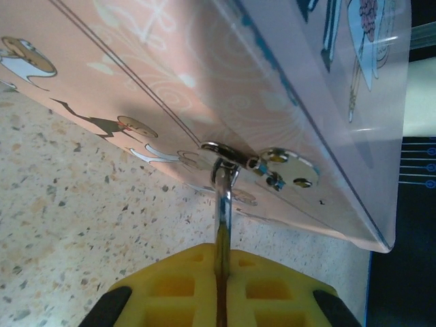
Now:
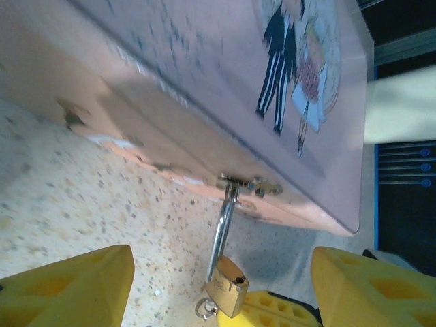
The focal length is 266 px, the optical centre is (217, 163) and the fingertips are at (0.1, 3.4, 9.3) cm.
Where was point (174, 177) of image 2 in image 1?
[131, 146]
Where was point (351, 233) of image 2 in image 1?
[388, 249]
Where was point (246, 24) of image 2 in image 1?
out of view
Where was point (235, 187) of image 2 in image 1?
[232, 164]
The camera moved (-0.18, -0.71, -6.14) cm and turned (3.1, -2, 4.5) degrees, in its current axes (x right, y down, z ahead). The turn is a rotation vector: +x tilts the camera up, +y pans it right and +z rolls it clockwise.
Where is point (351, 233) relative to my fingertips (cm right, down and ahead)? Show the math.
Match in image 1: (388, 249)
Lens distortion: small
Without the rotation = (388, 249) rotated by (-3.1, 2, -4.5) degrees = (412, 253)
Parallax in x = 412 - 351 = 61 px
Pixels from centre = 412 - 217 = 195 px
Depth = (focal length * move right - pixels from centre * move ahead) / parallax = (266 * (-0.18) - 195 * (-6.14)) / 61 = (-47.88 - (-1197.3)) / 61 = 1149.42 / 61 = 18.8 cm
Right of the camera = (x - centre x) * depth / focal length = (351 - 217) * 18.8 / 266 = 9.5 cm
Down from the camera = (y - centre y) * depth / focal length = (233 - 163) * 18.8 / 266 = 4.9 cm
From the fingertips = (right, down, depth) - fingertips = (9.5, 4.9, 18.8) - (0.1, 3.4, 9.3) = (9.4, 1.5, 9.5) cm
Is that point where the fingertips would close? no
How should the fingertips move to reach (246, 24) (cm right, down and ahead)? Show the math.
Match in image 1: out of view, so can't triangulate
Depth: about 10.7 cm
Right of the camera = (x - centre x) * depth / focal length = (246 - 217) * 10.7 / 266 = 1.2 cm
Down from the camera = (y - centre y) * depth / focal length = (24 - 163) * 10.7 / 266 = -5.6 cm
From the fingertips = (right, down, depth) - fingertips = (1.2, -5.6, 10.7) - (0.1, 3.4, 9.3) = (1.1, -9.0, 1.4) cm
Is that point where the fingertips would close? no
